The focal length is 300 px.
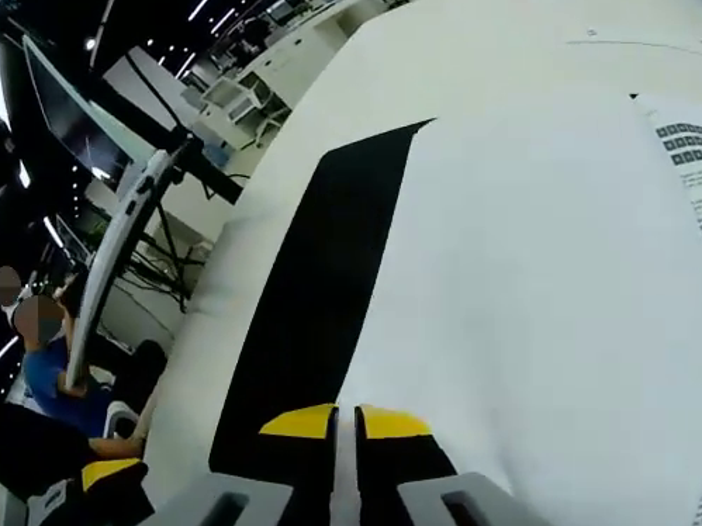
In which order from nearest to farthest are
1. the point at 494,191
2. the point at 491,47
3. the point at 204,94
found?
the point at 494,191 < the point at 491,47 < the point at 204,94

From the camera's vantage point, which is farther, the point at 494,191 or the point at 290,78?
the point at 290,78

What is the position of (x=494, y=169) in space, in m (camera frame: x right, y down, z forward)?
(0.087, -0.058, 0.159)

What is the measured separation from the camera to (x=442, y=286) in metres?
0.145

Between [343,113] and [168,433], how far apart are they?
1.380ft

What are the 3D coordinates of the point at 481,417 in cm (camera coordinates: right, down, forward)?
(5.4, 6.1, 10.0)

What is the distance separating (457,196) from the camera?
0.550 feet

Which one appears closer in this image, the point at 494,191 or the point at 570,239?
the point at 570,239

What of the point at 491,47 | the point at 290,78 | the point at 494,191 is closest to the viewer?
the point at 494,191

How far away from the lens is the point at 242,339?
22.5 centimetres

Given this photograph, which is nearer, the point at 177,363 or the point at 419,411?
the point at 419,411

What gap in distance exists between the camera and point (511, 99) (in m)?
0.183

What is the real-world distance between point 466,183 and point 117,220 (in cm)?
30.4

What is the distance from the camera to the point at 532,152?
0.146m

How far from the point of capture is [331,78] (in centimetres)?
47.3

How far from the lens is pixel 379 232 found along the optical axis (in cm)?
19.5

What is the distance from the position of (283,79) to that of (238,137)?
1.007m

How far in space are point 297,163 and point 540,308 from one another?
300 mm

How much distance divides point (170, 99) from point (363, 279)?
15.426ft

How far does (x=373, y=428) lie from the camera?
0.292ft

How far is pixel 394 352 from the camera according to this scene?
142mm

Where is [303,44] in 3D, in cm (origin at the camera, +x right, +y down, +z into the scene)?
(-35.3, -173.8, 185.8)

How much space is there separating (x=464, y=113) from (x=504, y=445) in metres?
0.226
